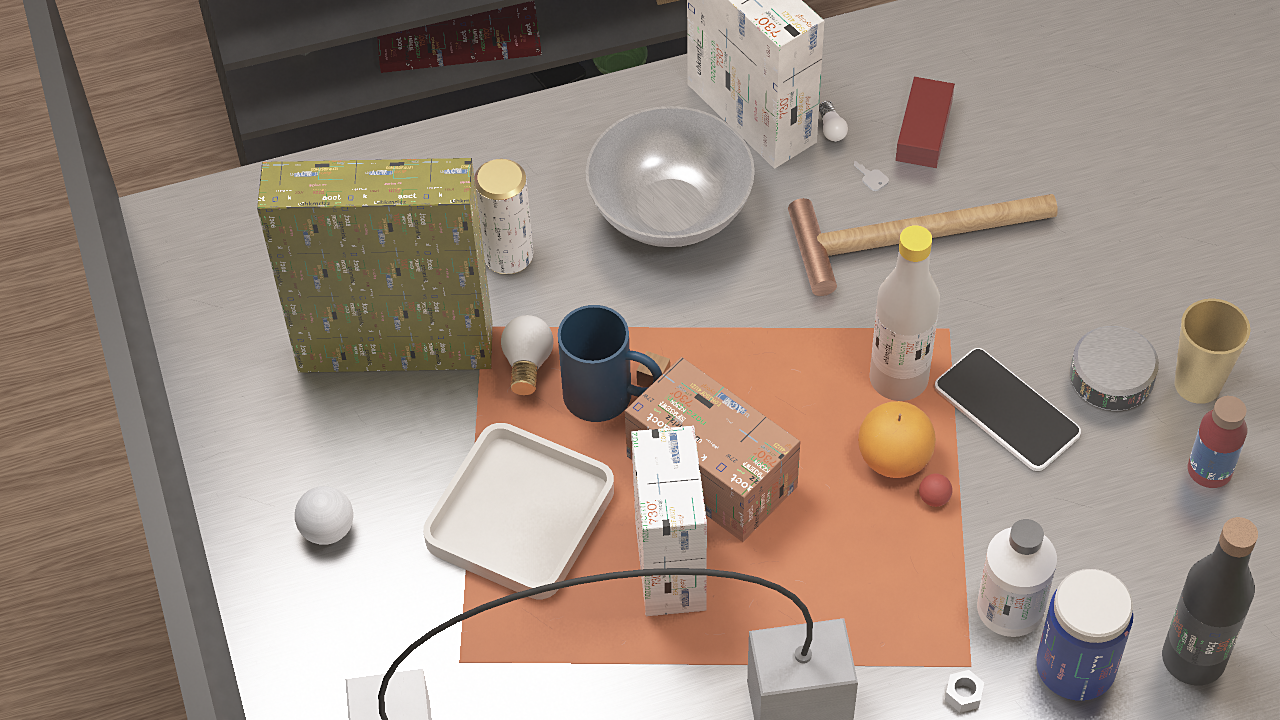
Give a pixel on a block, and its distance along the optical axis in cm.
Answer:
(925,122), 256.2 cm

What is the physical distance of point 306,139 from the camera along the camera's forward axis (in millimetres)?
3622

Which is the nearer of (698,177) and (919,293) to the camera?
(919,293)

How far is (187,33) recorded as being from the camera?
3.77 metres

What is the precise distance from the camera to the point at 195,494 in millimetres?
2353

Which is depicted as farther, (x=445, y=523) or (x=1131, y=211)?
(x=1131, y=211)

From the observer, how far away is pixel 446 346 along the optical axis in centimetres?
239.4

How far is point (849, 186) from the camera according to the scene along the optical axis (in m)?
2.55

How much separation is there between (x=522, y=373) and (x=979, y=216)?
51.5cm

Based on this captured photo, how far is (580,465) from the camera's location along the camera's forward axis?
2348 mm

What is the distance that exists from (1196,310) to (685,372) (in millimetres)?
507

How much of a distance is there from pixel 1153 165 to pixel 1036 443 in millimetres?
393

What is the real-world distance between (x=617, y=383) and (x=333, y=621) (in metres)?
0.36

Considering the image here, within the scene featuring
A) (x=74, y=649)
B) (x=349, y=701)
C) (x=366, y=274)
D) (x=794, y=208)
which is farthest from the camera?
(x=74, y=649)

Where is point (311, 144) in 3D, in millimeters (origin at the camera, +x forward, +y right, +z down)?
(3616, -500, -328)

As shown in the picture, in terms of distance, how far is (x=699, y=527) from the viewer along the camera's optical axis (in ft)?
7.00

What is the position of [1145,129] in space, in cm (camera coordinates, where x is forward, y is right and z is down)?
(259.0, 55.1, -25.1)

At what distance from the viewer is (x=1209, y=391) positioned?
7.762 ft
